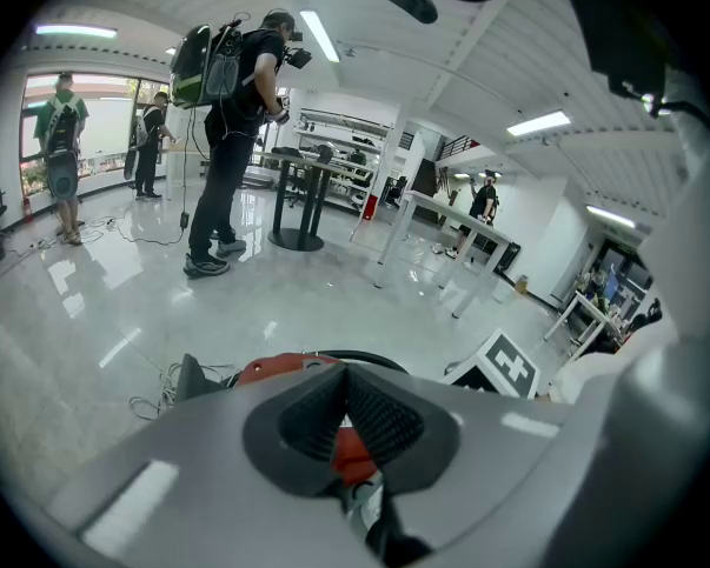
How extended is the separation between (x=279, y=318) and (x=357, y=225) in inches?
92.75

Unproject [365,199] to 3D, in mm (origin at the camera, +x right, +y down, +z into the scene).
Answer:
(219, -1687, 3339)

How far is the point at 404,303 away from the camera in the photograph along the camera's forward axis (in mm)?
1309

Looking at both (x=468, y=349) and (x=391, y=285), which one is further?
(x=391, y=285)

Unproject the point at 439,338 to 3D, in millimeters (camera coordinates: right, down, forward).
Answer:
(558, 356, 1090)

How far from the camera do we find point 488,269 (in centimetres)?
110.1

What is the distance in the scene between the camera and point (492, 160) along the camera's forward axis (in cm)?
349.4

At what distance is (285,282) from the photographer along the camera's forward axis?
1.085 m

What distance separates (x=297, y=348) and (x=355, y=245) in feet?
4.965

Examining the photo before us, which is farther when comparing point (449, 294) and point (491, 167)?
point (491, 167)

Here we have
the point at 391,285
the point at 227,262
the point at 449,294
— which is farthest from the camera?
the point at 449,294

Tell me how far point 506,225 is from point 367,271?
187.30 inches

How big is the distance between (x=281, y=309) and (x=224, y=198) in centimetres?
73.7

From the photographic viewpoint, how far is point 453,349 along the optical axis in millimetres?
1036

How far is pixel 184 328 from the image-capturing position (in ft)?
1.937

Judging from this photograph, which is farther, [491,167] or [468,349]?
[491,167]

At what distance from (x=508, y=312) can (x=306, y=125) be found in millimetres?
4686

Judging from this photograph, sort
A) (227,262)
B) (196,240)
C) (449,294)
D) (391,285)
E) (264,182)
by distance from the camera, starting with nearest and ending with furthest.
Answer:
(196,240)
(227,262)
(391,285)
(449,294)
(264,182)

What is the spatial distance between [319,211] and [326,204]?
2.213m

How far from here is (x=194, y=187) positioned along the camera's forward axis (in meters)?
2.477

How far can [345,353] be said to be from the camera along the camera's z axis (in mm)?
656

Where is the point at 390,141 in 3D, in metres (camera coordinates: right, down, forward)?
(0.764, -2.977, 3.114)

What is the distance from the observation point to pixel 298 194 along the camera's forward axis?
2.994m
